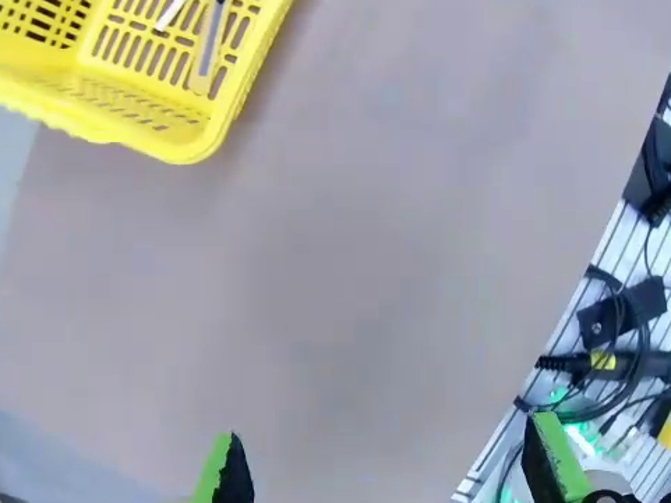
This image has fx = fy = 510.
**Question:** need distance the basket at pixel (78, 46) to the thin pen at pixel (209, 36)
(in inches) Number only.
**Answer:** 5.5

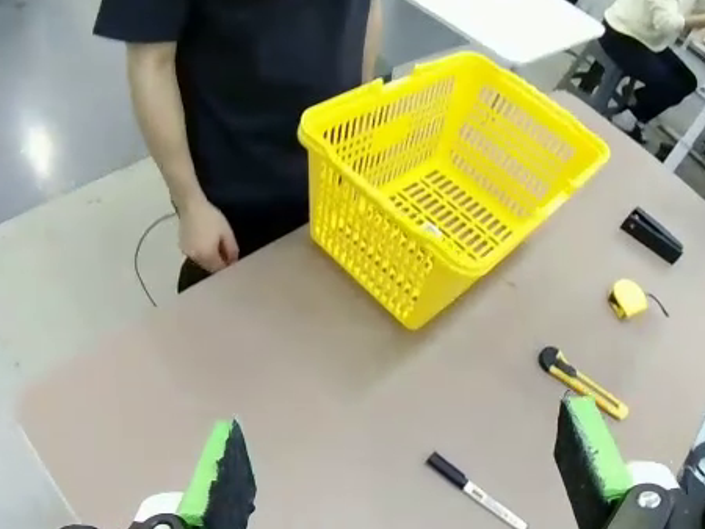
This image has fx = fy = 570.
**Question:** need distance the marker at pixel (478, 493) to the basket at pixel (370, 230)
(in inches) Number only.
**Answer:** 12.2

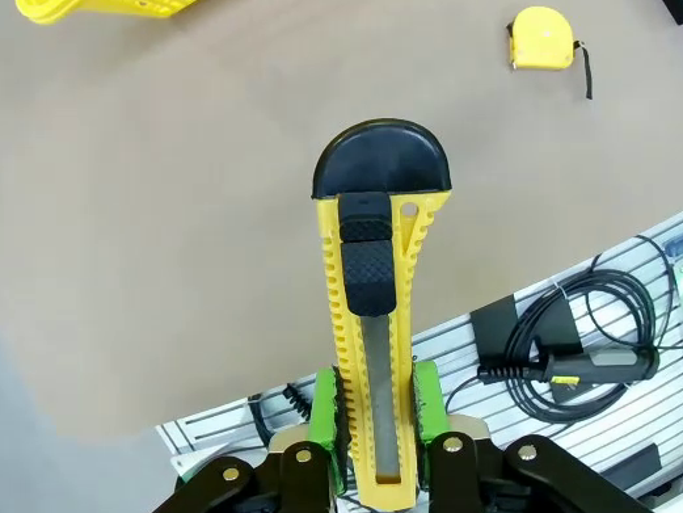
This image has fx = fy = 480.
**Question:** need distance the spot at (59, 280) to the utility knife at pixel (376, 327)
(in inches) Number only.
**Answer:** 19.9

